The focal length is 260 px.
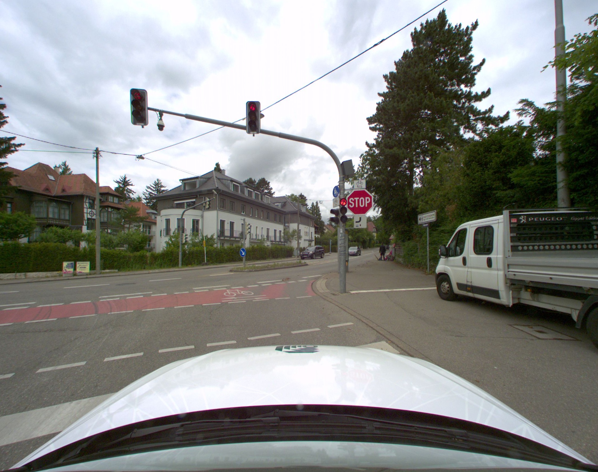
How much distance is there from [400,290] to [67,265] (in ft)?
76.4

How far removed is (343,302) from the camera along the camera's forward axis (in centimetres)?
717

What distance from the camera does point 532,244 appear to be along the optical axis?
5163mm

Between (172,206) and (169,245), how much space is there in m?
10.3

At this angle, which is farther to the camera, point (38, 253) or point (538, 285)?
point (38, 253)

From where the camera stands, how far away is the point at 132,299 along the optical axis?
7827 millimetres

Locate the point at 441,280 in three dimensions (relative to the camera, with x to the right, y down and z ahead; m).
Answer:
(4.10, 1.30, 7.60)

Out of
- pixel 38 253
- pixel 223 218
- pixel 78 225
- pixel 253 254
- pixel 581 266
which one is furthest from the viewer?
pixel 78 225

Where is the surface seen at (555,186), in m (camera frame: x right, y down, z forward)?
(7.04, -1.32, 7.39)

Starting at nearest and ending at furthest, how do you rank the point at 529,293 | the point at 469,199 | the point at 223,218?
1. the point at 529,293
2. the point at 469,199
3. the point at 223,218

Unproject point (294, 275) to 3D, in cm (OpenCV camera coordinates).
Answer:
(-33, 218, 1432)

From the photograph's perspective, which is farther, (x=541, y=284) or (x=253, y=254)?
(x=253, y=254)

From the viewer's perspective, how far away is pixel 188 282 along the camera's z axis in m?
12.1

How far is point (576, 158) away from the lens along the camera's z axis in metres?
6.62

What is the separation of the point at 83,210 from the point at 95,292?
42.1 metres

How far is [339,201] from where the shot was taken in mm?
9138

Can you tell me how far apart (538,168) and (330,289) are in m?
7.13

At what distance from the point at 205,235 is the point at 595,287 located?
36.8 metres

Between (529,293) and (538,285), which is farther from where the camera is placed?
(529,293)

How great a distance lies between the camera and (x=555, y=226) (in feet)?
17.0

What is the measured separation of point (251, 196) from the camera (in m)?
45.4

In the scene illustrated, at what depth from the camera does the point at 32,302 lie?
25.1ft

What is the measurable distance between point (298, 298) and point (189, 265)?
20.5 meters
